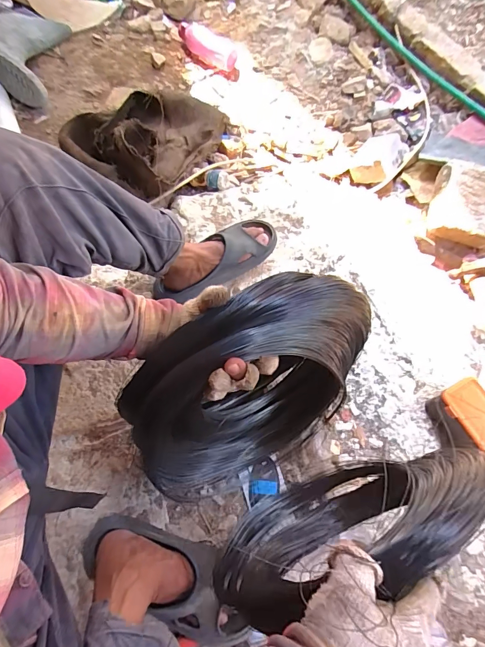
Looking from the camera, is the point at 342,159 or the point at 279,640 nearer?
the point at 279,640

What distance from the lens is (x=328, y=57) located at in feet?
4.001

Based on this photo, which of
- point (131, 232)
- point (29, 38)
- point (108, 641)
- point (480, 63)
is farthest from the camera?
point (480, 63)

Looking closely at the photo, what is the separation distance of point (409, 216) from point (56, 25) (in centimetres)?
118.8

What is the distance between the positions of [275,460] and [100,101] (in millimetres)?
1126

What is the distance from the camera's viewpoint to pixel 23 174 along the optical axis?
0.338 m

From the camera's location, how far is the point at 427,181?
3.592 feet

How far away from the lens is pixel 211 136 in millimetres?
1077

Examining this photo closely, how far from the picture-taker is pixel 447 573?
1.913 feet

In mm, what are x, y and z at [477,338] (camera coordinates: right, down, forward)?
(447, 30, 754)

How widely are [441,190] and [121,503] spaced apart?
3.375ft

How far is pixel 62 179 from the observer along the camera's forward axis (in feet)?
1.241

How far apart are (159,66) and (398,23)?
738mm

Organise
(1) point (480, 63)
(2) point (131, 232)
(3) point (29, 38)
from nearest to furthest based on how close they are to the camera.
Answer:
(2) point (131, 232)
(3) point (29, 38)
(1) point (480, 63)

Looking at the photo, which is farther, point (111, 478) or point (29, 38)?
point (29, 38)

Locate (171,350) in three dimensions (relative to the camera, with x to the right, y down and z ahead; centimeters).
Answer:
(-8.2, 3.1, 39.9)

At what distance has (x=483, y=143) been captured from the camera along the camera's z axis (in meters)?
1.090

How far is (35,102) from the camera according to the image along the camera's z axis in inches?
38.96

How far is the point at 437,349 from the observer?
2.410ft

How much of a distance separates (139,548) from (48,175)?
0.486 meters

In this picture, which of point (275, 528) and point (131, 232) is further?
point (275, 528)

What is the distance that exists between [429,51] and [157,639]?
59.07 inches

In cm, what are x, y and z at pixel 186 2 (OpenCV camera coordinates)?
(-19.1, -103.9, 117.7)
